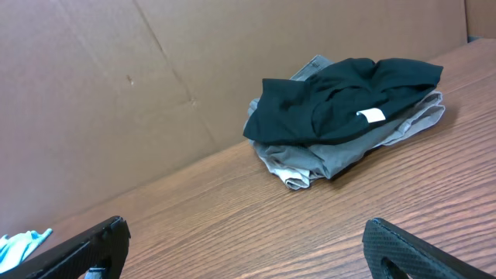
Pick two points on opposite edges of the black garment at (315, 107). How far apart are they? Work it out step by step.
Physical size ≈ 29.6 cm
Edge pixels: (247, 124), (439, 78)
Size in the image = √((439 - 247)² + (124 - 78)²) = 197 px
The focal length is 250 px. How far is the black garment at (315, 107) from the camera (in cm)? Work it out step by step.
Distance from the camera = focal length · physical size / size in the image = 250 · 29.6 / 197 = 37.6 cm
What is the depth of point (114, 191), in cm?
68.8
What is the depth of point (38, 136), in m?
0.607
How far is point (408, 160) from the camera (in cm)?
34.8
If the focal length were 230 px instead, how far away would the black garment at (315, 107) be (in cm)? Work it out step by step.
Distance from the camera = focal length · physical size / size in the image = 230 · 29.6 / 197 = 34.6 cm
